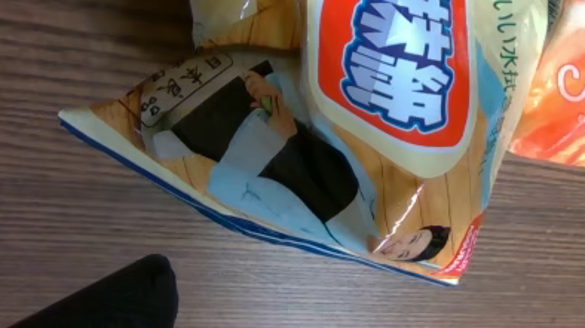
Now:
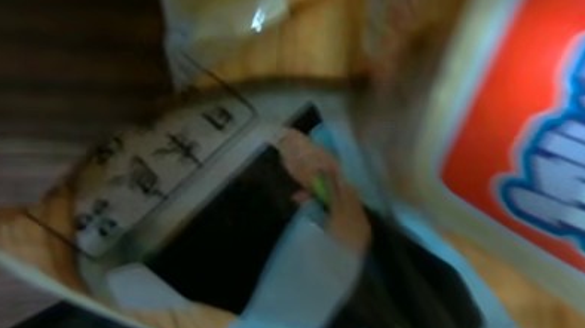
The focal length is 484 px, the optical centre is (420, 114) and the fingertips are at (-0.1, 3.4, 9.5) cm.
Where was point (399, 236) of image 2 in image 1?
[316, 138]
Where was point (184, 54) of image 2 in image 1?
[201, 35]
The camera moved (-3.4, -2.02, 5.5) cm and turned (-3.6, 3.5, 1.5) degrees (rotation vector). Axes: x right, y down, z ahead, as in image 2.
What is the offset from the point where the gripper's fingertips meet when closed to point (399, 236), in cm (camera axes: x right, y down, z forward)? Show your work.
In image 1: (316, 138)
Lens distortion: small
With the camera's turn undone = (316, 138) rotated by (3.6, -3.5, -1.5) degrees = (285, 111)
Parallax in y = 111 - 236 = -125 px
Pixels from centre = 111 - 114 = -3 px
Depth = (focal length * move down - pixels from centre * move ahead) / parallax = (484 * (-2.02) - (-3) * 5.5) / (-125) = (-977.68 - (-16.5)) / (-125) = -961.18 / (-125) = 7.7 cm
Right of the camera = (x - centre x) * depth / focal length = (399 - 420) * 7.7 / 484 = -0.3 cm
Down from the camera = (y - centre y) * depth / focal length = (236 - 114) * 7.7 / 484 = 1.9 cm
Offset = (right, down, depth) - fingertips = (-0.3, 1.9, 7.7) - (-0.1, 3.4, 9.5) = (-0.2, -1.5, -1.8) cm
Between the fingers? no
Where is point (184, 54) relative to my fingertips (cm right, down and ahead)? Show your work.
In image 1: (201, 35)
Lens distortion: small
With the camera's turn undone = (201, 35) rotated by (3.6, -3.5, -1.5) degrees = (159, 7)
Parallax in y = 7 - 54 = -47 px
Pixels from centre = 7 - 114 = -107 px
Depth = (focal length * move down - pixels from centre * move ahead) / parallax = (484 * (-2.02) - (-107) * 5.5) / (-47) = (-977.68 - (-588.5)) / (-47) = -389.18 / (-47) = 8.3 cm
Right of the camera = (x - centre x) * depth / focal length = (184 - 420) * 8.3 / 484 = -4.0 cm
Down from the camera = (y - centre y) * depth / focal length = (54 - 114) * 8.3 / 484 = -1.0 cm
Offset = (right, down, depth) - fingertips = (-4.0, -1.0, 8.3) - (-0.1, 3.4, 9.5) = (-3.9, -4.4, -1.2) cm
Between the fingers? no
